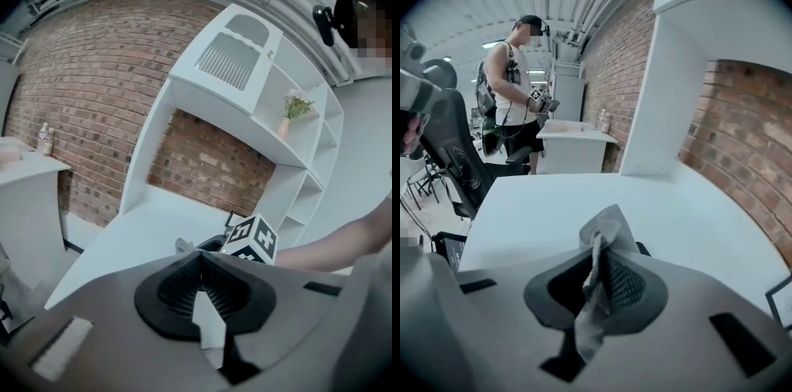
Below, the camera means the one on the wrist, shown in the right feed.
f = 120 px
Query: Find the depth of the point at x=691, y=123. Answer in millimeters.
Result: 346
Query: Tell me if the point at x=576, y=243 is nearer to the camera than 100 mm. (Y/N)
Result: N
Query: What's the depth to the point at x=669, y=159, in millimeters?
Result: 383
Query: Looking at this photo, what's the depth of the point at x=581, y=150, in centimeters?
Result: 85.1
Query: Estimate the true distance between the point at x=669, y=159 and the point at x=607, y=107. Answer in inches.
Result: 41.0
